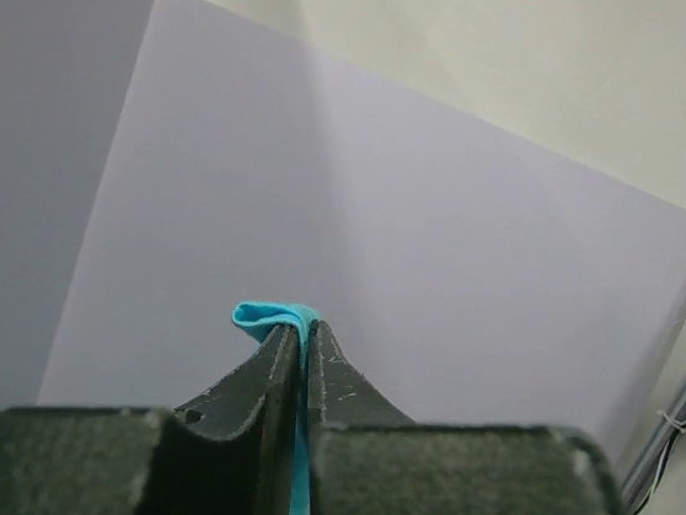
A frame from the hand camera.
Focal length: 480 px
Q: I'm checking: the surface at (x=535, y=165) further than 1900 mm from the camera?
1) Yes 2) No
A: 2)
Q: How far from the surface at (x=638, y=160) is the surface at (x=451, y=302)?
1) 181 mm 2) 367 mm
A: 2)
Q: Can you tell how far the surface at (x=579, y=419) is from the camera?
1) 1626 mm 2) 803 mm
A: 2)
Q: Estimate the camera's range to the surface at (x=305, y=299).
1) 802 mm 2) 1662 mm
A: 1)
